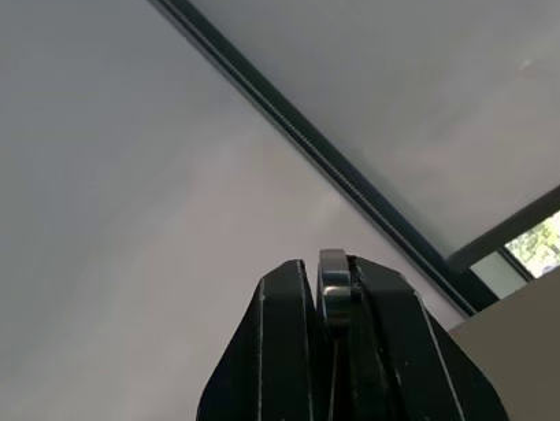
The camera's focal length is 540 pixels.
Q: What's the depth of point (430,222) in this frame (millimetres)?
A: 763
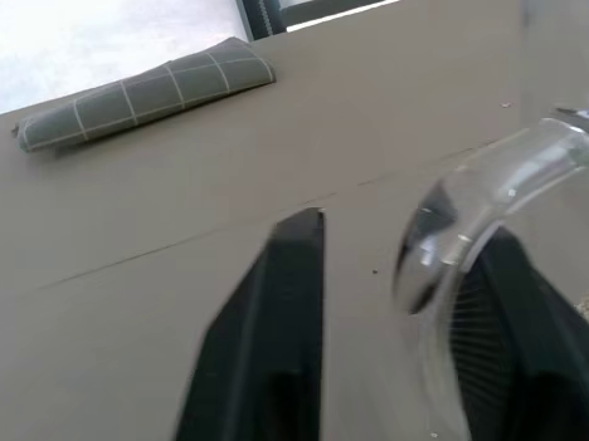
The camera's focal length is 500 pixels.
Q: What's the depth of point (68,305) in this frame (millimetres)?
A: 237
